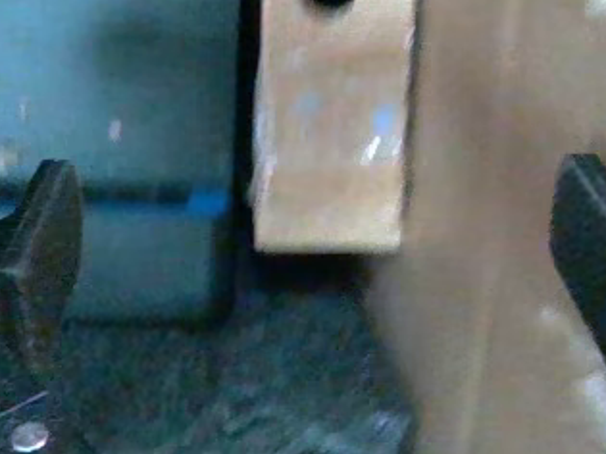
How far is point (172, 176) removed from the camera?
26.3 cm

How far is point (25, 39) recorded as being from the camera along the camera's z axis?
0.247 meters

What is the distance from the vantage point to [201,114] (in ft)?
0.847

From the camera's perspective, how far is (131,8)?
24.7 cm

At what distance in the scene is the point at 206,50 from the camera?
0.828 ft

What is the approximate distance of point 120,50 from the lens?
251 millimetres

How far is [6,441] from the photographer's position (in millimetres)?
87

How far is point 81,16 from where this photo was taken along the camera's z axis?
0.247 metres
